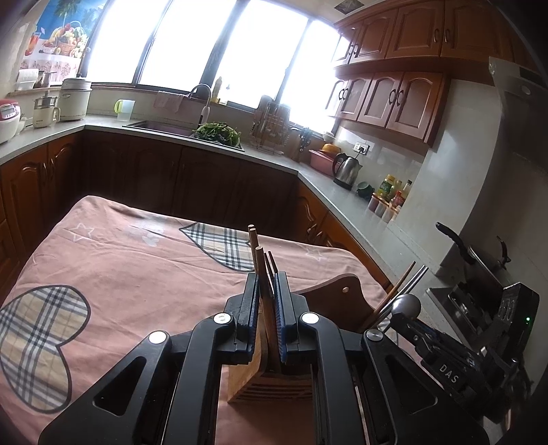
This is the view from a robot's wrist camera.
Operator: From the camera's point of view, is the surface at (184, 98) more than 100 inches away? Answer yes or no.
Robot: No.
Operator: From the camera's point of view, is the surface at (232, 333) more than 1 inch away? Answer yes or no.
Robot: Yes.
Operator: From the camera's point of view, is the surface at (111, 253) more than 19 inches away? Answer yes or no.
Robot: No.
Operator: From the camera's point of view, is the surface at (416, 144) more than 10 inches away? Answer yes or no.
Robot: Yes.
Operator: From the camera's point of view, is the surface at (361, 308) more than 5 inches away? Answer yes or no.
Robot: Yes.
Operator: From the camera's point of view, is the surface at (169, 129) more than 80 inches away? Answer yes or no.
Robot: No.
